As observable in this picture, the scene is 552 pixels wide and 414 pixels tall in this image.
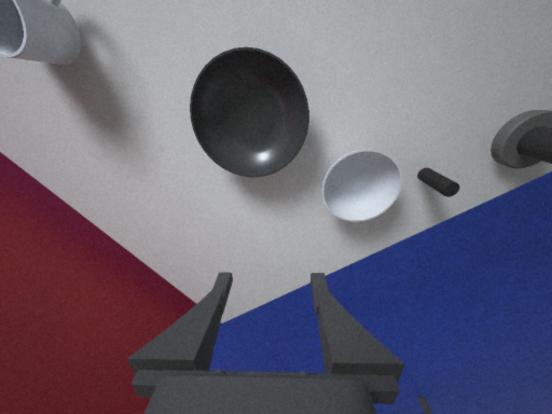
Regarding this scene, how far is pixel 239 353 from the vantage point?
205.2cm

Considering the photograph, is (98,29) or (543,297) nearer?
(98,29)

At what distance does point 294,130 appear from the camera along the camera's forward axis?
34.5 centimetres

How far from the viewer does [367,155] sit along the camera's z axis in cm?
36.4

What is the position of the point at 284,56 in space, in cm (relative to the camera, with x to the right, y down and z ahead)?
(1.2, -22.5, 31.7)

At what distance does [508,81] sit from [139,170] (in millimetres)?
633

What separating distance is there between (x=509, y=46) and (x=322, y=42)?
0.260 metres

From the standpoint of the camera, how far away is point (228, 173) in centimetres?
40.9

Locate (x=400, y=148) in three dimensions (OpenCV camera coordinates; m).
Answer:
(0.217, -0.102, 0.370)

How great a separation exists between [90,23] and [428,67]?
19.77 inches

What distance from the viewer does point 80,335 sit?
42.4 cm

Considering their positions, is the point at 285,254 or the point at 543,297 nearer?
the point at 285,254

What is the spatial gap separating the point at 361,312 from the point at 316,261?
1488mm

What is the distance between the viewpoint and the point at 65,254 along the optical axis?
0.471 meters

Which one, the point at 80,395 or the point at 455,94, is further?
the point at 80,395

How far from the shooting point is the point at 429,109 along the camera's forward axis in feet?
1.114

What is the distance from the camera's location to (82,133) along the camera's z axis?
388mm
